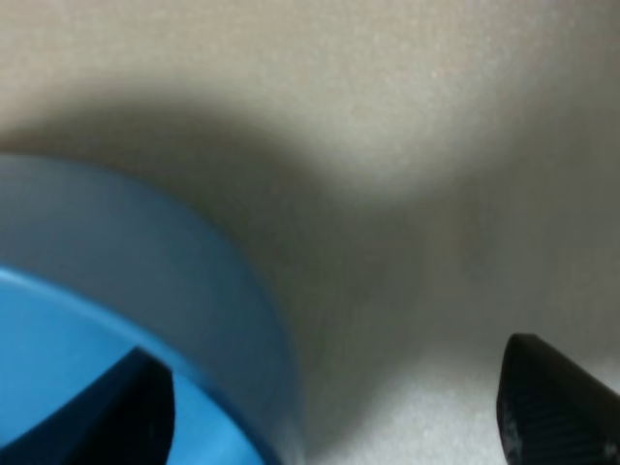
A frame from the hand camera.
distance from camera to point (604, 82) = 12.2 cm.
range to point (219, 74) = 12.2 cm.
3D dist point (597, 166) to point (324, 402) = 8.7 cm.
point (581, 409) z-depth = 8.4 cm.
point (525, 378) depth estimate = 10.3 cm.
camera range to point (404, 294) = 14.2 cm.
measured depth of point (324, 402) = 15.5 cm.
